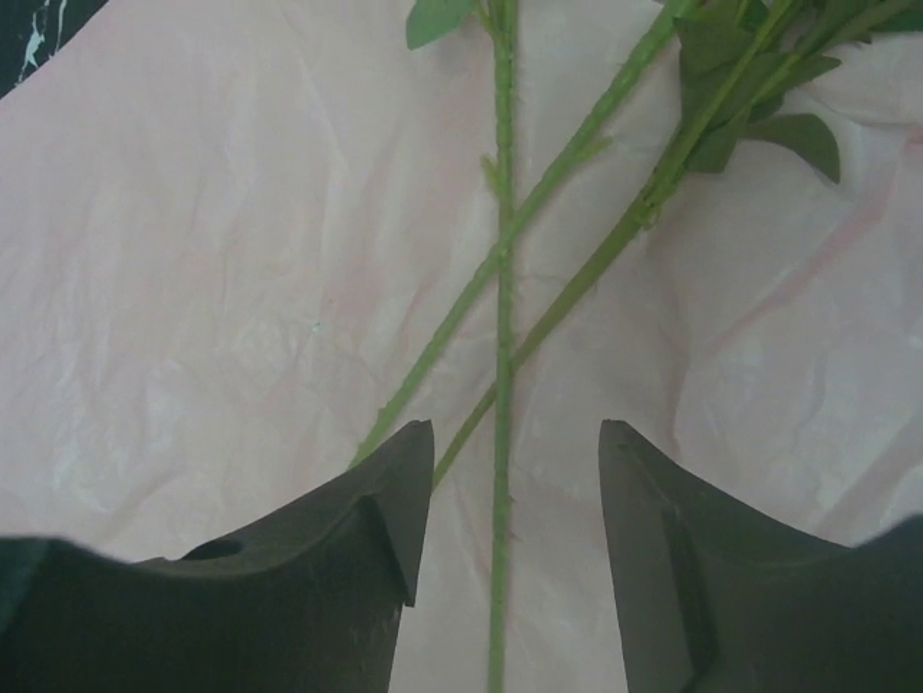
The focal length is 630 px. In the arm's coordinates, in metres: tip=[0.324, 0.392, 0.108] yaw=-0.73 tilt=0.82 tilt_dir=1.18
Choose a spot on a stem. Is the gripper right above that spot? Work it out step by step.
Stem: pixel (659, 32)
Spot straight below the gripper: (588, 382)
Gap right in the image ≈ 0.025 m
Gap up in the image ≈ 0.112 m
Image right, in the arm's axes = (cos(yaw), sin(yaw)) = (cos(-0.73), sin(-0.73)) = (0.745, -0.667)
Image up, in the arm's axes = (-sin(yaw), cos(yaw)) = (0.667, 0.745)
Move = gap right × image right + gap up × image up = 0.025 × (0.745, -0.667) + 0.112 × (0.667, 0.745) = (0.093, 0.067) m
New position = tip + move = (0.324, 0.392) + (0.093, 0.067) = (0.417, 0.459) m
Length of the move = √(0.093² + 0.067²) = 0.115 m
Lined up (within 0.02 m)? 0.115 ≥ 0.02, so no
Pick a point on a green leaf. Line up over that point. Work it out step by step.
Green leaf: pixel (799, 130)
Spot straight below the gripper: (588, 382)
Gap right in the image ≈ 0.065 m
Gap up in the image ≈ 0.079 m
Image right, in the arm's axes = (cos(yaw), sin(yaw)) = (cos(-0.73), sin(-0.73)) = (0.745, -0.667)
Image up, in the arm's axes = (-sin(yaw), cos(yaw)) = (0.667, 0.745)
Move = gap right × image right + gap up × image up = 0.065 × (0.745, -0.667) + 0.079 × (0.667, 0.745) = (0.101, 0.015) m
New position = tip + move = (0.324, 0.392) + (0.101, 0.015) = (0.425, 0.407) m
Length of the move = √(0.101² + 0.015²) = 0.102 m
Lined up before moving (within 0.02 m)? 0.102 ≥ 0.02, so no
